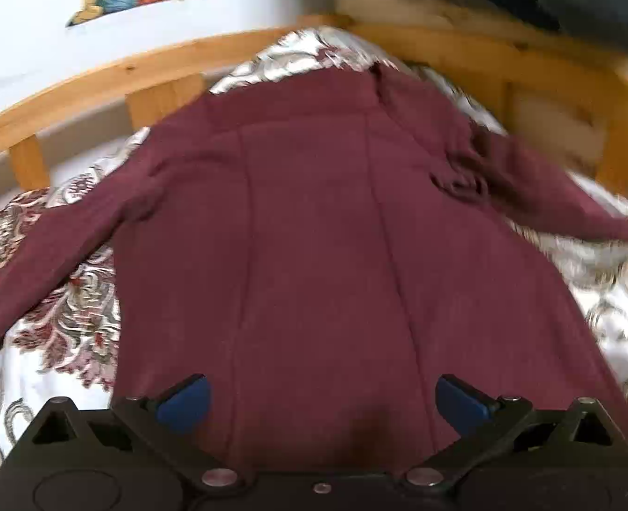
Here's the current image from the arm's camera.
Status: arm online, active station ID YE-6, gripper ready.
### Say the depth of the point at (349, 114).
36.4 cm

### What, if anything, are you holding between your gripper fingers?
You aren't holding anything; your gripper fingers are open and apart.

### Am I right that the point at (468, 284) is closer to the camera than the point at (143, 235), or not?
yes

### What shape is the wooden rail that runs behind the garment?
A curved arc

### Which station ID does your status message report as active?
YE-6

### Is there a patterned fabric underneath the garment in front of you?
Yes, a white fabric with a swirling pattern lies under it.

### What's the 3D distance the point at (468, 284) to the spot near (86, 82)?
51.8 cm

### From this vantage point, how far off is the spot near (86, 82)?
36.4 cm

